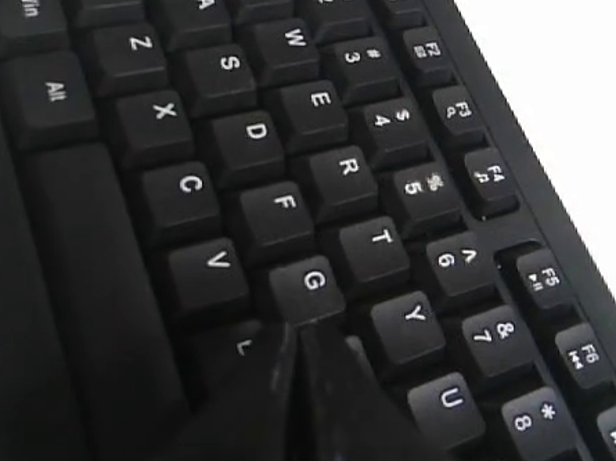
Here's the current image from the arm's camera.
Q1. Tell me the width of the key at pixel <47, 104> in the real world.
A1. 0.7 in

